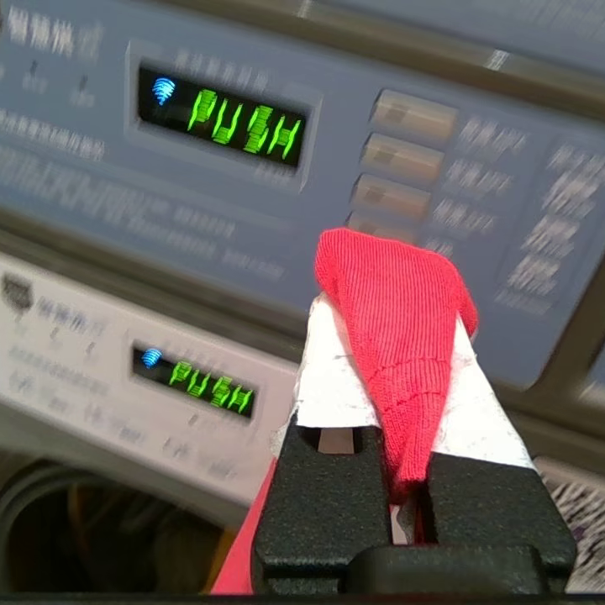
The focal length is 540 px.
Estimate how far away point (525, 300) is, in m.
0.213
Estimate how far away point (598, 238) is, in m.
0.194
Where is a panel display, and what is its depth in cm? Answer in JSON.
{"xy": [207, 112], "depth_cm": 21.1}
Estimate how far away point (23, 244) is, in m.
0.273
